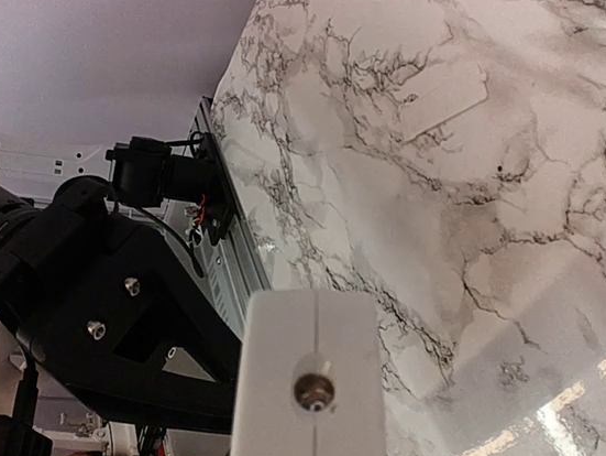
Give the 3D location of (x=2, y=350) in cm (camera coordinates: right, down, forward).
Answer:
(-11.4, 4.6, 10.7)

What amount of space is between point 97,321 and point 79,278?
0.059 feet

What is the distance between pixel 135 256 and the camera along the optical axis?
13.1cm

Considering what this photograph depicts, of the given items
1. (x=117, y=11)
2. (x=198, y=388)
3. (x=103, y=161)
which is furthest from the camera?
(x=117, y=11)

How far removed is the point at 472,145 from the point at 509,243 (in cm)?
5.7

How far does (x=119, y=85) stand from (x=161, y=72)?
0.077 m

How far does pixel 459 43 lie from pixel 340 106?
0.117m

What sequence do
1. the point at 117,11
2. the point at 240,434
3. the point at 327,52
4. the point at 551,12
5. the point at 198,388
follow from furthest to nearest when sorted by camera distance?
the point at 117,11 > the point at 327,52 > the point at 551,12 > the point at 198,388 > the point at 240,434

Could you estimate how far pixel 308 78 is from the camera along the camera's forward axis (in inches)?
13.41

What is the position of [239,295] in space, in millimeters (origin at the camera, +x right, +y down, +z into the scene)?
(-70, 74, 408)

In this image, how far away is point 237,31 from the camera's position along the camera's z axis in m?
0.570

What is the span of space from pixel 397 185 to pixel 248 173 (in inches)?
9.19

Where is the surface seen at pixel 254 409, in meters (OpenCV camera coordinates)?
(-0.009, 0.033, 0.064)

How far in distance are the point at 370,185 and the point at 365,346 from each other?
19.2cm

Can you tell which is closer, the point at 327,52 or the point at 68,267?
the point at 68,267

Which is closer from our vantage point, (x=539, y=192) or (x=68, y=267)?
(x=68, y=267)

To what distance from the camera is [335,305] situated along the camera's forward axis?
79 millimetres

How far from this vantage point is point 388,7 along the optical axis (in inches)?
9.96

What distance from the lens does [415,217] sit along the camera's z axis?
0.218 metres

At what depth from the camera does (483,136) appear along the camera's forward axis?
0.596ft

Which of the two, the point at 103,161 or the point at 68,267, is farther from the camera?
the point at 103,161

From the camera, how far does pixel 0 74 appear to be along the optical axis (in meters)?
0.457

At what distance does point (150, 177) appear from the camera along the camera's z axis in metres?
0.444
